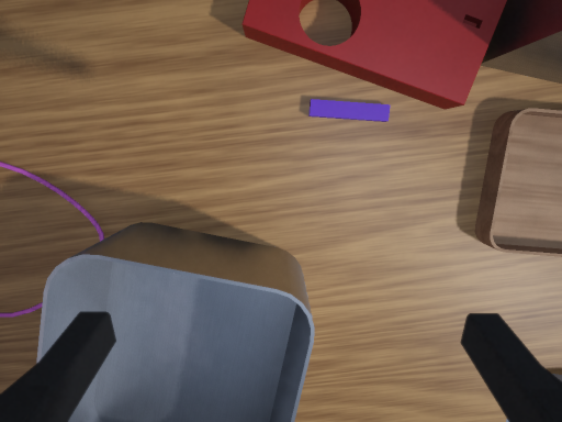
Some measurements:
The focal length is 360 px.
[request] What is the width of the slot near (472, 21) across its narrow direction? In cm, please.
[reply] 0.6 centimeters
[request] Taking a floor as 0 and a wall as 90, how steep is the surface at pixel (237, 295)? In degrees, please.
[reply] 0 deg
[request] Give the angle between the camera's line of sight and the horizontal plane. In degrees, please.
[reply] 80 deg
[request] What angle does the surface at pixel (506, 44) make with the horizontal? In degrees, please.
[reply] 90 deg
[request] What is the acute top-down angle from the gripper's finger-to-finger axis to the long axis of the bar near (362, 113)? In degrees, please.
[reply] 4 deg
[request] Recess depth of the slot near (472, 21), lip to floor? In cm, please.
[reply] 0.8 centimeters
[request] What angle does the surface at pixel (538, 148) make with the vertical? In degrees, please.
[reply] 90 deg
